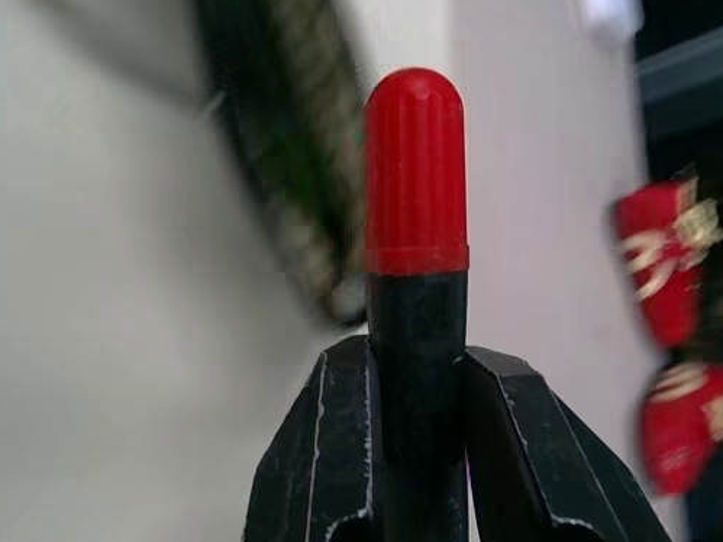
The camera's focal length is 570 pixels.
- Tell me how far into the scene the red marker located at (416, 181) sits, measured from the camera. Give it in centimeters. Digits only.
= 8.9
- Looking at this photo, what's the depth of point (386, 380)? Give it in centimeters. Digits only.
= 9.1
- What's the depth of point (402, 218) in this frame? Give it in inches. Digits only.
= 3.5
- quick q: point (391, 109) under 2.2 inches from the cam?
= No.
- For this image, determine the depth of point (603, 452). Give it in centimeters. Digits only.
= 6.7
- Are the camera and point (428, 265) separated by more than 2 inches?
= Yes.
